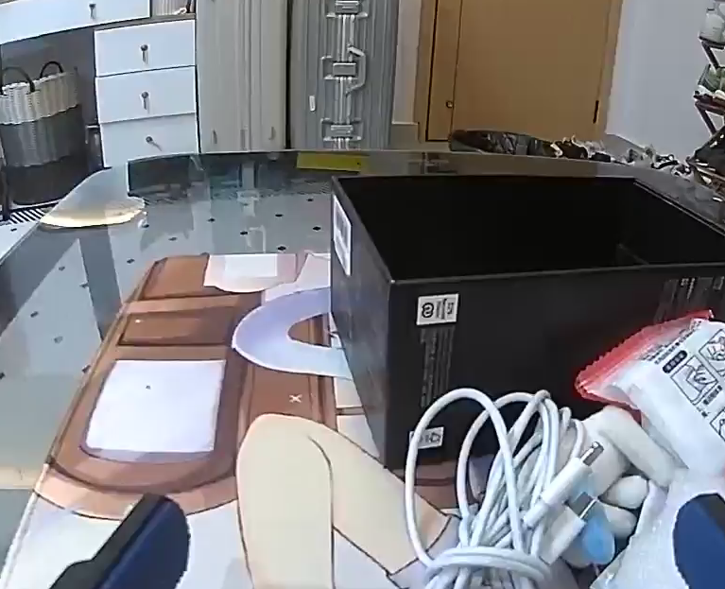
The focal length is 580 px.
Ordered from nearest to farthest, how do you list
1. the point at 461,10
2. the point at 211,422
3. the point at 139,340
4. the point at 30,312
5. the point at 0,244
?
the point at 211,422
the point at 139,340
the point at 30,312
the point at 0,244
the point at 461,10

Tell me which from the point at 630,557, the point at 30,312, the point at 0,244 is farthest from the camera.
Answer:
the point at 0,244

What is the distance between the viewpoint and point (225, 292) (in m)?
0.325

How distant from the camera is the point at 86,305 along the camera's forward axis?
0.314 meters

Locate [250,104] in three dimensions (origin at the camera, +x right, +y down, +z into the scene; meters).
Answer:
(-0.380, -0.625, 1.825)

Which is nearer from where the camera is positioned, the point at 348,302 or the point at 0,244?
the point at 348,302

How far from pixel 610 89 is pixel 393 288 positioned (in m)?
2.782

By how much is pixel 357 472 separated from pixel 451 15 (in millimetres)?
2408

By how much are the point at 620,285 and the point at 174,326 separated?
21.5 centimetres

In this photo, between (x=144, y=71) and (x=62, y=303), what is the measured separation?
1.672 meters

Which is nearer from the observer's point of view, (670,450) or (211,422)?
(670,450)

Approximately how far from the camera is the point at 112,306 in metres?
0.312

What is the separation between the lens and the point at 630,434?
16.4 cm

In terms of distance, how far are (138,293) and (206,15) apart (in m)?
1.647

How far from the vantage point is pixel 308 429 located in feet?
0.739

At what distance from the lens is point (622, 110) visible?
7.980 feet

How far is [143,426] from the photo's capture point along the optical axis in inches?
8.74

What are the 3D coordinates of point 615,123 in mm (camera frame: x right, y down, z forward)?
(1184, -837, 2500)

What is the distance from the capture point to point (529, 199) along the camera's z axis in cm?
28.0

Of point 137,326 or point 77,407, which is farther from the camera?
point 137,326

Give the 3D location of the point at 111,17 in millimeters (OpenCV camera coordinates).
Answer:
(-832, -893, 1602)

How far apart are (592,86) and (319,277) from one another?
259.1 centimetres

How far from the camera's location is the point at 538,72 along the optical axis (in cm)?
241.3
